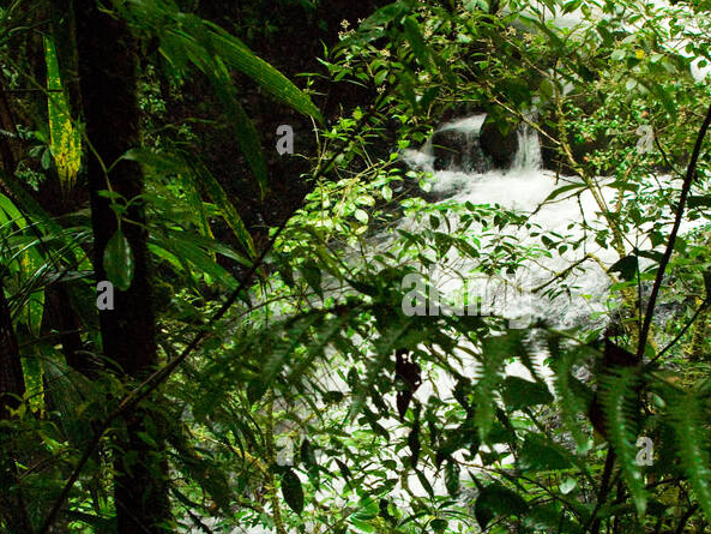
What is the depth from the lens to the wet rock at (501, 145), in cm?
635.9
